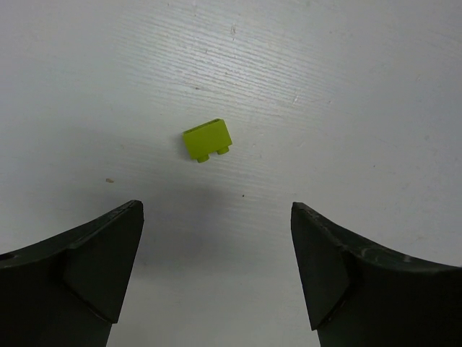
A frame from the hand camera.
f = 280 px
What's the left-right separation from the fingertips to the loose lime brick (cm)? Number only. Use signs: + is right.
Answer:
-0.8
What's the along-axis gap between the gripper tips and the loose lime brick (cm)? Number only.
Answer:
6.5
